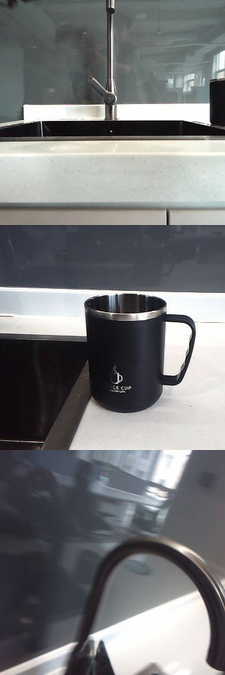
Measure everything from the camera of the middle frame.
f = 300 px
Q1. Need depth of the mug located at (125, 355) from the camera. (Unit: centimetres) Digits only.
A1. 28.9

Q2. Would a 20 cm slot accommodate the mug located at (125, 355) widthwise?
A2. yes

